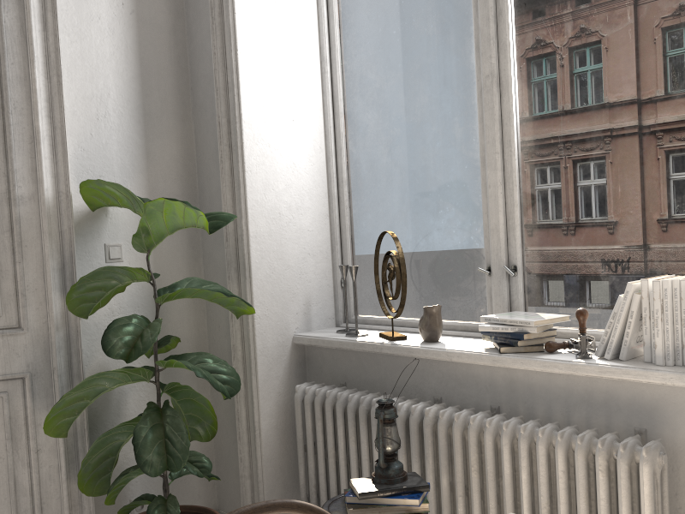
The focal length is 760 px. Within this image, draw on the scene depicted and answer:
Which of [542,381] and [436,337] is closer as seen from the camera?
[542,381]

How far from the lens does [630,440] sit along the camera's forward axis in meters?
2.14

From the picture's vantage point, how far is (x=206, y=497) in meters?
3.40

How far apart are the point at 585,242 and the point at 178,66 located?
1.88 m

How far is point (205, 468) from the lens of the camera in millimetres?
2770

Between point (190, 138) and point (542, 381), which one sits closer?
point (542, 381)

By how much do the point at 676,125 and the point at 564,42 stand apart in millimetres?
487

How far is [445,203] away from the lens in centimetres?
303

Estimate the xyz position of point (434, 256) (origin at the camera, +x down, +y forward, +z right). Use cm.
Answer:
(0, 308, 37)

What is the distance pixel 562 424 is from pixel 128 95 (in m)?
2.13

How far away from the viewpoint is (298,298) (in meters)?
3.32

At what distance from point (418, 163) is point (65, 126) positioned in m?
1.41

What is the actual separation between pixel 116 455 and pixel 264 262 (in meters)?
0.97

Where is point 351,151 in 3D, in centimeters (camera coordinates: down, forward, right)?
(-47, 339, 4)

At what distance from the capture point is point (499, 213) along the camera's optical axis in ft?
9.16

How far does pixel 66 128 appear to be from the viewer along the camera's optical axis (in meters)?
2.93

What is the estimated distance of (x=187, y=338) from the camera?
11.0 ft

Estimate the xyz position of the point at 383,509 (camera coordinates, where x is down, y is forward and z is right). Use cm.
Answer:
(75, 227, 12)

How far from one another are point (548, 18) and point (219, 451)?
7.37ft

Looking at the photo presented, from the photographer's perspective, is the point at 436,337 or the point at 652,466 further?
the point at 436,337

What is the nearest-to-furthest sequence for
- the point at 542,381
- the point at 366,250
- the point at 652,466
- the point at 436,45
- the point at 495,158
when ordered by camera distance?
1. the point at 652,466
2. the point at 542,381
3. the point at 495,158
4. the point at 436,45
5. the point at 366,250

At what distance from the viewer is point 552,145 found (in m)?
2.67

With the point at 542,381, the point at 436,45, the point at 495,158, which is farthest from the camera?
the point at 436,45
